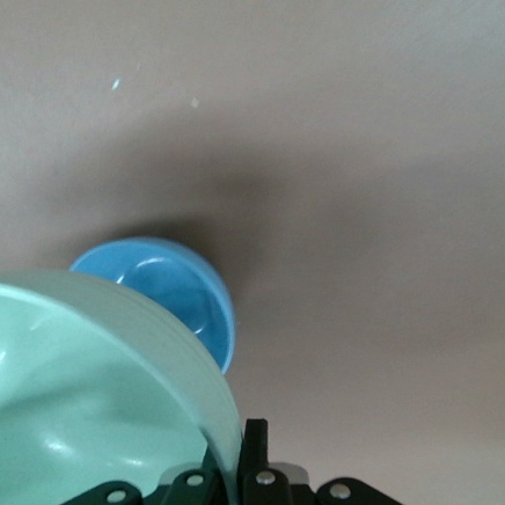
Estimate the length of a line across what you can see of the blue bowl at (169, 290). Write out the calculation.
Actual size ≈ 10.5 cm
Edge pixels: (107, 243), (234, 330)
Size in the image = √((234 - 107)² + (330 - 243)²) = 154 px
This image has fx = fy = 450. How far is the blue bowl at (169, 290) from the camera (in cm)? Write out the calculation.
Distance = focal length × actual size / size in the image = 450 × 10.5 / 154 = 30.7 cm
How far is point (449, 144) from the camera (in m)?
0.292
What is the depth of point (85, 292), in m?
0.131
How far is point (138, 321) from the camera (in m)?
0.132
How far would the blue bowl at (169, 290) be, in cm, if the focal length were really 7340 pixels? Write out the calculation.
Distance = focal length × actual size / size in the image = 7340 × 10.5 / 154 = 500.5 cm
